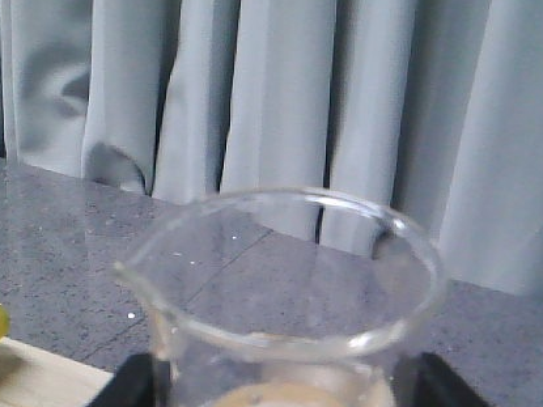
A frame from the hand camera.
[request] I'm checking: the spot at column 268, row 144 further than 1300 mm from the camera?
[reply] nope
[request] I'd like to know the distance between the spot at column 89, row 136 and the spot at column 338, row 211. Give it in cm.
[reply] 64.6
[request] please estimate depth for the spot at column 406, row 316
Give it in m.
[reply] 0.096
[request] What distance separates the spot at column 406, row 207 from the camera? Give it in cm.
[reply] 62.2
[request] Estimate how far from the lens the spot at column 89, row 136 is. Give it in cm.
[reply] 72.2
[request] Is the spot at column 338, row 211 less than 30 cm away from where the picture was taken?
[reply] yep
